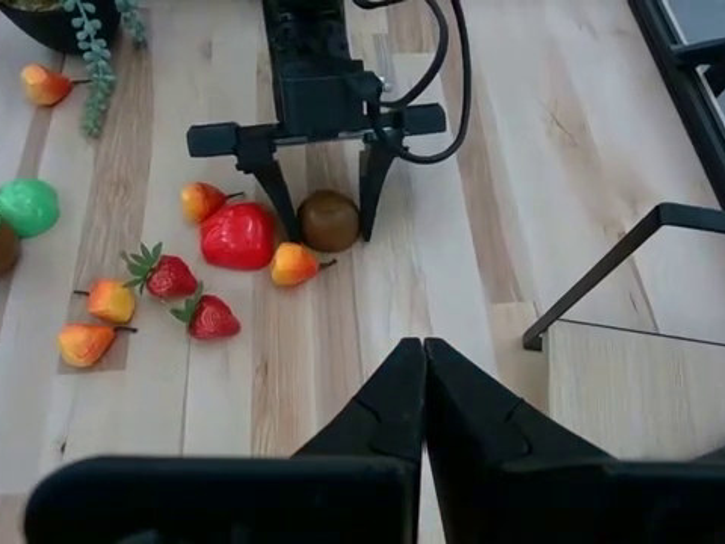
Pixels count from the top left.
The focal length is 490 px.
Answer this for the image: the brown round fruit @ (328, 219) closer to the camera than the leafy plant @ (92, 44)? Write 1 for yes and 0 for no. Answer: 1
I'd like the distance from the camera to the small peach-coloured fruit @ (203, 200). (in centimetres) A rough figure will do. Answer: 38 cm.
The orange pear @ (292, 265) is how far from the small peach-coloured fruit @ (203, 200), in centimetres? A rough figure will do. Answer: 9 cm.
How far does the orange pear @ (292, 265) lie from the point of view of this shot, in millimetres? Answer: 358 mm.
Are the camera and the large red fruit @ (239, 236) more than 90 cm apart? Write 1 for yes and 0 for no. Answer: 0
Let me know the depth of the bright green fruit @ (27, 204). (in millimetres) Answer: 377 mm.
